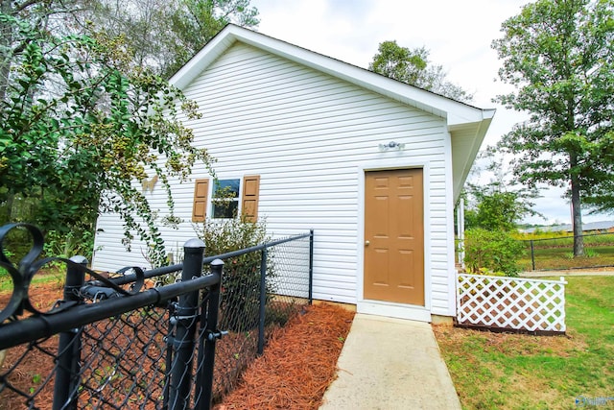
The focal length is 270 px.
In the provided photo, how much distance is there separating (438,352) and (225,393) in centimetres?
225

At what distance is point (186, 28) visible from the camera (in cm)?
1135

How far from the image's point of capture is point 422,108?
4.31m

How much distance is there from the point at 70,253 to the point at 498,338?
26.5 feet

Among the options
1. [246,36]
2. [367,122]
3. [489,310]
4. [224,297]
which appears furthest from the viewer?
[246,36]

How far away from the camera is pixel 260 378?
2422 mm

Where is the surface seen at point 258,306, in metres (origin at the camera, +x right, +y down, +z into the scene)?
(-0.56, 1.17, 3.06)

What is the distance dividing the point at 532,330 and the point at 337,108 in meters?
4.56

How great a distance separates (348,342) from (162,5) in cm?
1317

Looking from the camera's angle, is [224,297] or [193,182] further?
[193,182]

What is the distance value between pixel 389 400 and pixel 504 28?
16214 mm

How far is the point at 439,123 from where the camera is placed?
4.25m

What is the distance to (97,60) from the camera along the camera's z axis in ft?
6.22

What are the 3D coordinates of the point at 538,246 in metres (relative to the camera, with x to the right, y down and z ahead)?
(11.98, 2.13, 13.73)

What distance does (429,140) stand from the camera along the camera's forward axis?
428cm

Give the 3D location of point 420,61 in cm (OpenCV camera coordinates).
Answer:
(567, -712, 1323)

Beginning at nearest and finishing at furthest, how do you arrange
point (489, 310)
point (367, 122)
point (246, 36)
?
point (489, 310), point (367, 122), point (246, 36)

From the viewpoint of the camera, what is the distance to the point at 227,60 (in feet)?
20.6

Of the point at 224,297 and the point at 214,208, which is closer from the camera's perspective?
the point at 224,297

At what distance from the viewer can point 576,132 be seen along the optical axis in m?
10.7

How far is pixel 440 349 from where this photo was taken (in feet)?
10.3

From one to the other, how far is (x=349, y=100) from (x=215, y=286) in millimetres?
4670
